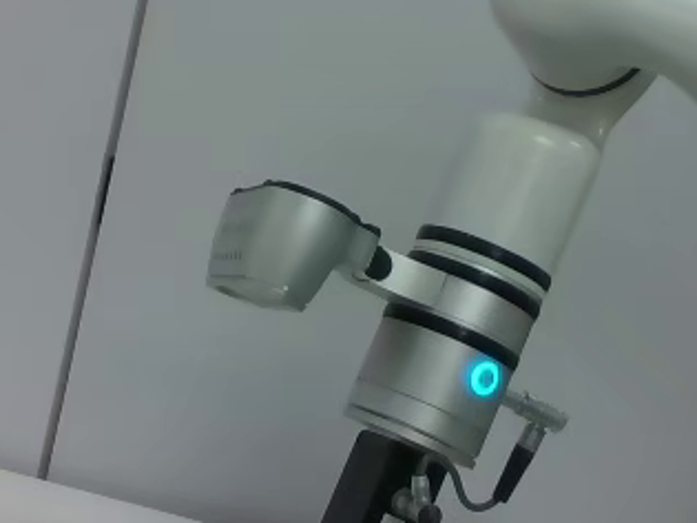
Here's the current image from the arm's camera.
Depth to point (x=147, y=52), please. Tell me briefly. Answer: Close to 775 mm.
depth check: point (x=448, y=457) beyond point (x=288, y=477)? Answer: no
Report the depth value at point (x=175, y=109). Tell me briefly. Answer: Somewhere near 779 mm.
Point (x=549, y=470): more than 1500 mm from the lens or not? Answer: no
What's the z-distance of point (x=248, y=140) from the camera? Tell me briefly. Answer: Roughly 780 mm.
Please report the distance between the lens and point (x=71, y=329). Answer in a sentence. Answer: The camera is 802 mm from point (x=71, y=329).
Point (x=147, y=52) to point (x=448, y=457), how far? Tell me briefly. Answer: About 376 mm, straight-line.
